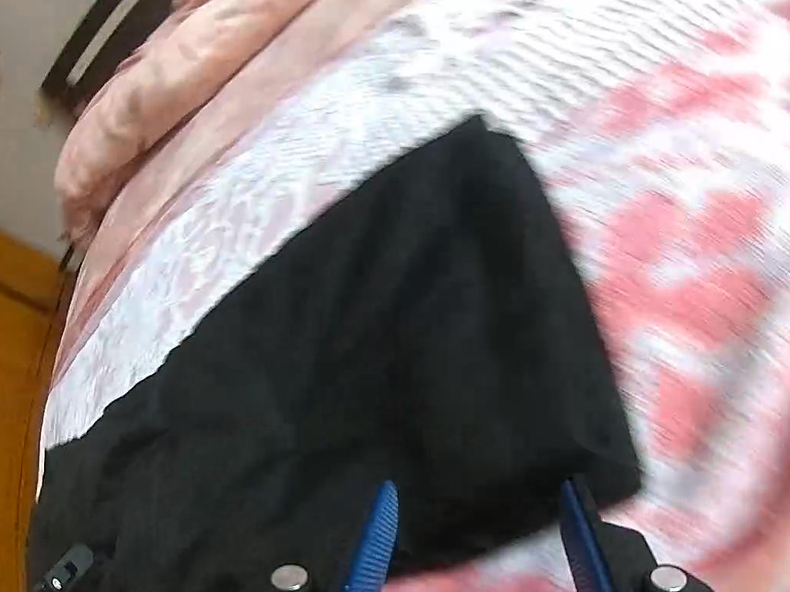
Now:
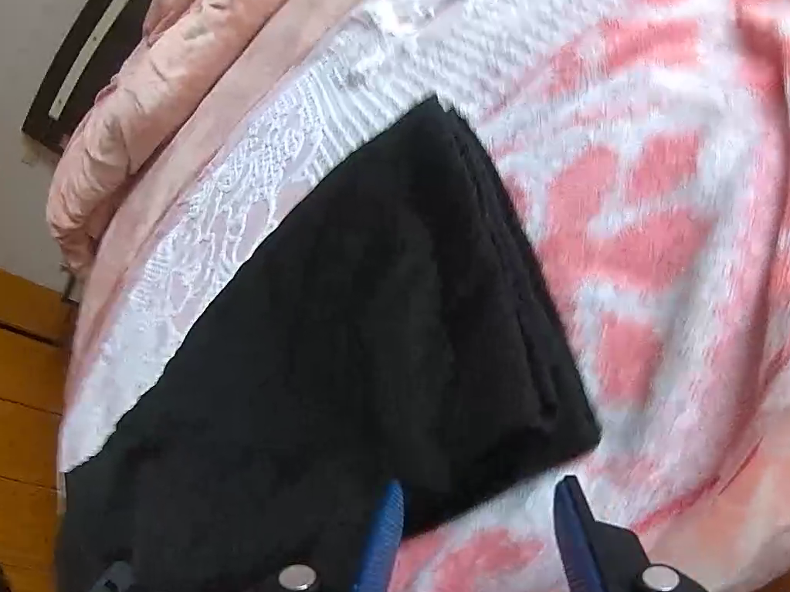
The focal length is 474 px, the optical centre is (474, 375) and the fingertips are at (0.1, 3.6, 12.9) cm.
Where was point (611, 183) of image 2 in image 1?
[673, 232]
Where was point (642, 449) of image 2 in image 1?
[691, 502]
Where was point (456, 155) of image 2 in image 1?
[506, 175]
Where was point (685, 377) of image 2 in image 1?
[738, 438]
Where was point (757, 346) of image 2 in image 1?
out of view
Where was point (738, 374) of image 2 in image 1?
[787, 438]
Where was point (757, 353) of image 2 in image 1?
out of view
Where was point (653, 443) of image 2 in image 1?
[702, 498]
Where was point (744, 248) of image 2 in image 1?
out of view
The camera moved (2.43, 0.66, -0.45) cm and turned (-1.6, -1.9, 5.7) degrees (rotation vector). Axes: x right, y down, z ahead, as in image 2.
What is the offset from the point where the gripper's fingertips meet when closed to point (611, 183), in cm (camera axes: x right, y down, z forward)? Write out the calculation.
Same point in image 1: (673, 232)
Lens distortion: too large to triangulate
Depth: about 17.2 cm
Right of the camera: about 5.5 cm
Down from the camera: about -7.6 cm
From the fingertips = (right, down, depth) - fingertips = (5.5, -7.6, 17.2) - (0.1, 3.6, 12.9) = (5.4, -11.2, 4.3) cm
Between the fingers? no
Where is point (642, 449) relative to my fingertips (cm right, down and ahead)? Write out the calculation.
Same point in image 1: (691, 502)
Lens distortion: too large to triangulate
Depth: about 13.6 cm
Right of the camera: about 5.1 cm
Down from the camera: about 2.3 cm
From the fingertips = (right, down, depth) - fingertips = (5.1, 2.3, 13.6) - (0.1, 3.6, 12.9) = (5.0, -1.3, 0.7) cm
Between the fingers? maybe
